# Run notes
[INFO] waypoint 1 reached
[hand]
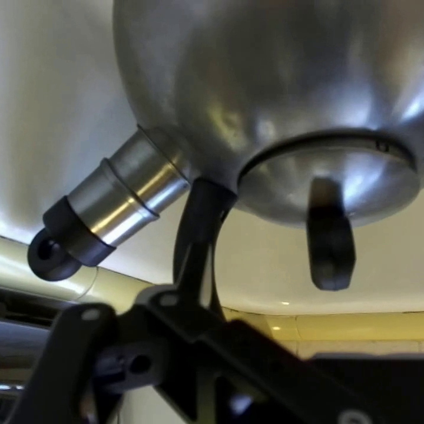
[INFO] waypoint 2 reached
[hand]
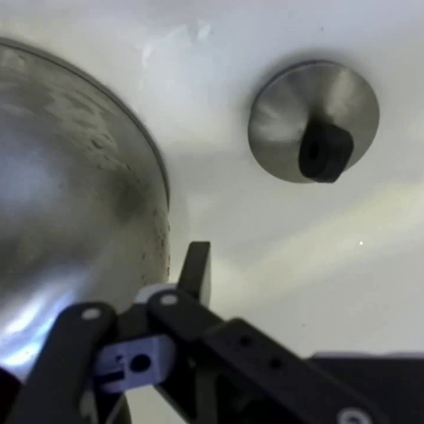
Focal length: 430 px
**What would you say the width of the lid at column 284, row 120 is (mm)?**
74 mm

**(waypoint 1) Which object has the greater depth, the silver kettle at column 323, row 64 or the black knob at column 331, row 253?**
The black knob

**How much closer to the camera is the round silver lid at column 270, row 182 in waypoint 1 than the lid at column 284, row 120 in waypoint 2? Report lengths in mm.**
78 mm

